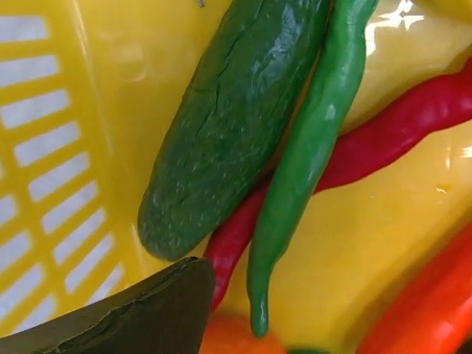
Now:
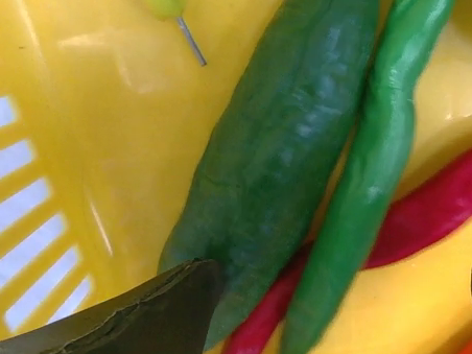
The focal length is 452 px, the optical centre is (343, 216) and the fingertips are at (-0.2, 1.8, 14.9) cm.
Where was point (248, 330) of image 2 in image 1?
[224, 239]
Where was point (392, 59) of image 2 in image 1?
[347, 0]
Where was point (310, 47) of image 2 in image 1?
out of view
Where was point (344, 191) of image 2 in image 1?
[307, 107]
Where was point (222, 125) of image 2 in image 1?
[212, 49]
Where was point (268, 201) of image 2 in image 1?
[245, 111]
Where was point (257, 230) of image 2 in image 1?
[233, 129]
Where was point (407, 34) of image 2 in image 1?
out of view
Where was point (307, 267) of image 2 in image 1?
[276, 178]
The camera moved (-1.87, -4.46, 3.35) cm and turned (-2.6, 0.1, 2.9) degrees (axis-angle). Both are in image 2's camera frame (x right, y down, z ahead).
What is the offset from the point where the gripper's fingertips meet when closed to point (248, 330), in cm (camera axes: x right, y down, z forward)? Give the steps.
In image 1: (224, 239)
Lens distortion: small
Without the rotation = (224, 239) rotated by (2.6, -0.1, -2.9) degrees = (224, 224)
Parallax in y = 224 - 330 = -106 px
Pixels from centre = 224 - 216 = 8 px
Depth = (focal length · move down - pixels from centre · move ahead) / parallax = (452 · (-4.46) - 8 · 3.35) / (-106) = (-2015.92 - 26.8) / (-106) = -2042.72 / (-106) = 19.3 cm
Right of the camera = (x - centre x) · depth / focal length = (248 - 343) · 19.3 / 452 = -4.1 cm
Down from the camera = (y - centre y) · depth / focal length = (330 - 216) · 19.3 / 452 = 4.9 cm
Offset = (right, down, depth) - fingertips = (-4.1, 4.9, 19.3) - (-0.2, 1.8, 14.9) = (-3.9, 3.1, 4.4) cm
Would closing now pinch that exact spot? no
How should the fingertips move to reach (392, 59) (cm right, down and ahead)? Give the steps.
In image 1: (347, 0)
Lens distortion: small
Without the rotation = (347, 0) rotated by (2.6, -0.1, -2.9) degrees = (335, -26)
Parallax in y = -26 - 59 = -85 px
Pixels from centre = -26 - 216 = -242 px
Depth = (focal length · move down - pixels from centre · move ahead) / parallax = (452 · (-4.46) - (-242) · 3.35) / (-85) = (-2015.92 - (-810.7)) / (-85) = -1205.22 / (-85) = 14.2 cm
Right of the camera = (x - centre x) · depth / focal length = (392 - 343) · 14.2 / 452 = 1.5 cm
Down from the camera = (y - centre y) · depth / focal length = (59 - 216) · 14.2 / 452 = -4.9 cm
Offset = (right, down, depth) - fingertips = (1.5, -4.9, 14.2) - (-0.2, 1.8, 14.9) = (1.7, -6.7, -0.7) cm
Would closing now pinch that exact spot? no
